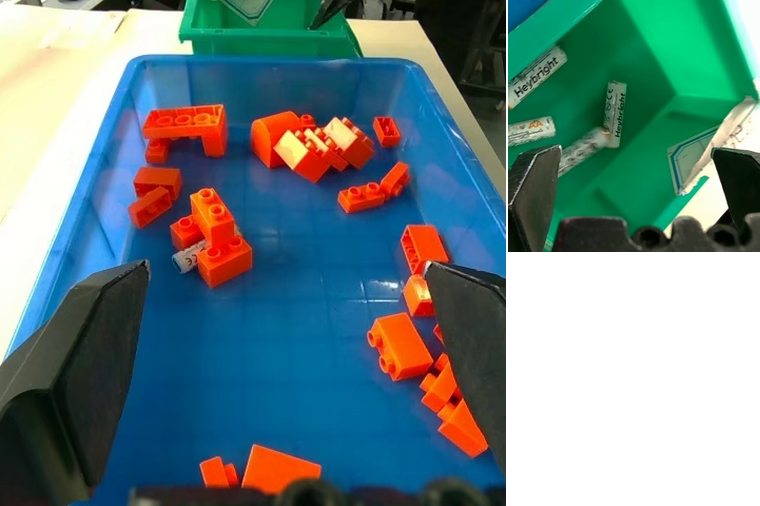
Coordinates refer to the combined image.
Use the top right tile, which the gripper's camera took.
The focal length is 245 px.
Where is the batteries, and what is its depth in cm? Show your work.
Location: (616, 113)
Opposite edges: (609, 147), (617, 82)
Span in pixels = √((617 - 609)² + (147 - 82)²) = 65 px
Real span ≈ 5.6 cm
Distance from the camera = focal length × real span / span in pixels = 245 × 5.6 / 65 = 21.1 cm
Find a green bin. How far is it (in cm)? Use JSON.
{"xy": [672, 68], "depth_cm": 21.6}
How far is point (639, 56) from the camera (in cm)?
21.6
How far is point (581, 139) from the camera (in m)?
0.209
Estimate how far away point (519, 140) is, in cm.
17.7
